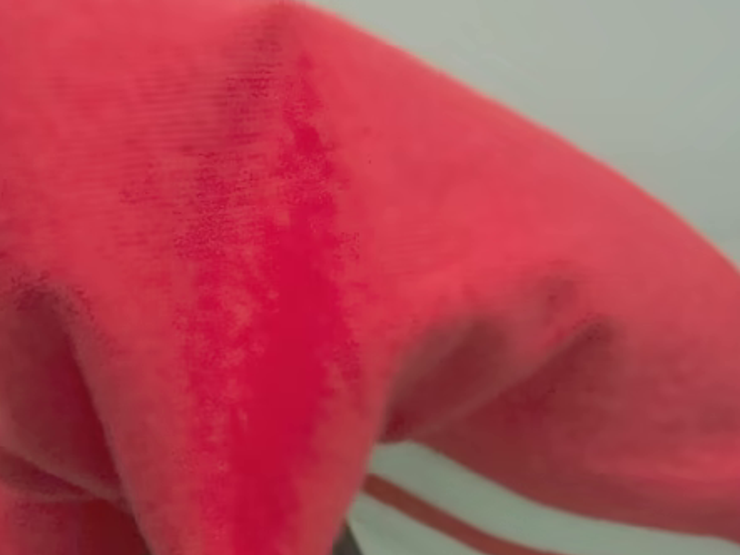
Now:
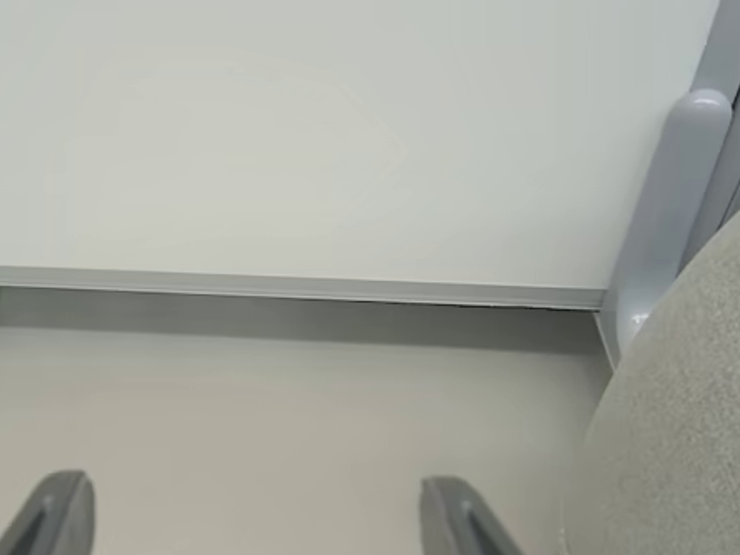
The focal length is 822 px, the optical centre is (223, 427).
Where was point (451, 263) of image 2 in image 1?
hidden
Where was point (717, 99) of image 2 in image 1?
hidden
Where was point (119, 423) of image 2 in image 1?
out of view
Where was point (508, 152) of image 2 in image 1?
hidden
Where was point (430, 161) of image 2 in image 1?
hidden
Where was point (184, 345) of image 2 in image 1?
out of view
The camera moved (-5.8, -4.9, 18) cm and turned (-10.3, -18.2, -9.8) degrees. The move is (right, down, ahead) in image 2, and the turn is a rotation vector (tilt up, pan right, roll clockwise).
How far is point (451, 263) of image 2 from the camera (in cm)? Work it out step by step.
In image 1: hidden, so can't triangulate
Depth by eye ≈ 64.3 cm
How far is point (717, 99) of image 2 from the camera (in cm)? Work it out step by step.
In image 1: hidden, so can't triangulate
Depth by eye ≈ 52.5 cm
